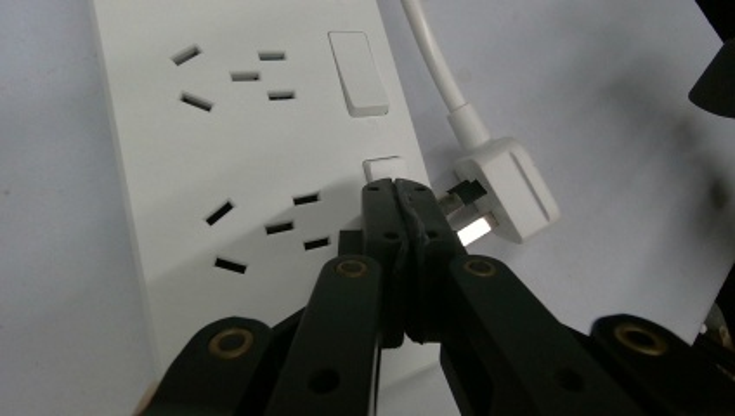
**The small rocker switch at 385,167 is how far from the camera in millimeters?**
115 mm

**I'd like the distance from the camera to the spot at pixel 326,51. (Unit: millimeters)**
116 mm

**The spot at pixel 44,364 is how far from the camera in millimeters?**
95 mm

